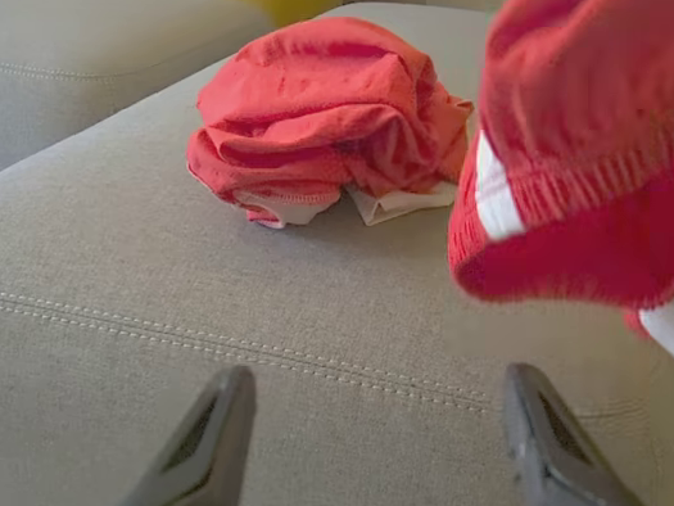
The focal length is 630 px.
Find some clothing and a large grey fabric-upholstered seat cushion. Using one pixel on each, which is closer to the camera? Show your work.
Clothing: pixel (331, 114), depth ≈ 32.8 cm
Large grey fabric-upholstered seat cushion: pixel (86, 284), depth ≈ 39.2 cm
Comparison: 32.8 < 39.2
Closer to the camera: clothing
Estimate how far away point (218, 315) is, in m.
0.376
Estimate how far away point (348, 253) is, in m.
0.404
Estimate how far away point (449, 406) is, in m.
0.347
